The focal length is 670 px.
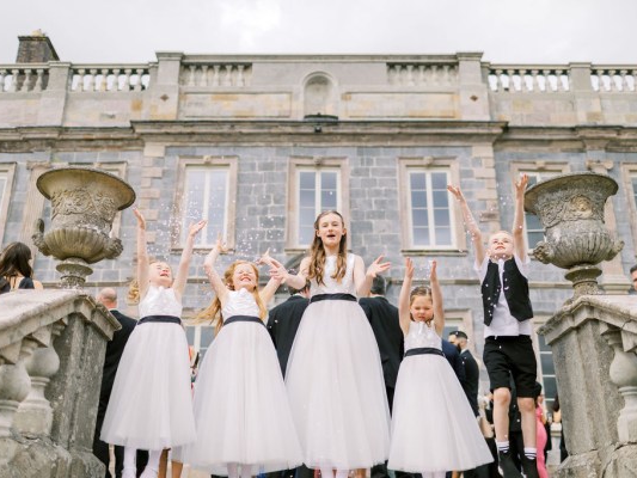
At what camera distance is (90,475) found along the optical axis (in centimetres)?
433

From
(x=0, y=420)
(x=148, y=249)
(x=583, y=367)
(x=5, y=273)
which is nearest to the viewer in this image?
(x=0, y=420)

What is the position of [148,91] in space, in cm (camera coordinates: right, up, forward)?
(-392, 341, 1537)

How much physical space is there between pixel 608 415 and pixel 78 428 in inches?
138

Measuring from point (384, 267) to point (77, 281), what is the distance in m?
2.41

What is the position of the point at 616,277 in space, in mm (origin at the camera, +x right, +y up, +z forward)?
(6053, -790, 13680)

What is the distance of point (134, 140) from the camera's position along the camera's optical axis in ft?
49.1

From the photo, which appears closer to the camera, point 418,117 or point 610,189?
point 610,189

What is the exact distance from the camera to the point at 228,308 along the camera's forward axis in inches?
206

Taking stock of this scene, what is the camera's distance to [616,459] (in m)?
4.21

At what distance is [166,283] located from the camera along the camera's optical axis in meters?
5.49

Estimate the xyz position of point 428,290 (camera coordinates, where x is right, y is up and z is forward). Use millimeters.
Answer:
(923, -437, 5624)

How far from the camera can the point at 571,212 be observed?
5.60m

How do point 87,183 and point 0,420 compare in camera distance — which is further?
point 87,183

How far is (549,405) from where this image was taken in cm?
1272

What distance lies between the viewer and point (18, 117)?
50.4 feet

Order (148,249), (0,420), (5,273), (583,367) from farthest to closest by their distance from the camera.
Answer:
(148,249), (5,273), (583,367), (0,420)

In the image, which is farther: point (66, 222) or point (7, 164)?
point (7, 164)

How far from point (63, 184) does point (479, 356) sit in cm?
948

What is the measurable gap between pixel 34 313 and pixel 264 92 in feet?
40.4

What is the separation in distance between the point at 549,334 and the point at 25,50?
1613 centimetres

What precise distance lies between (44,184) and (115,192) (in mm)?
599

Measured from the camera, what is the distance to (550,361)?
43.9 feet
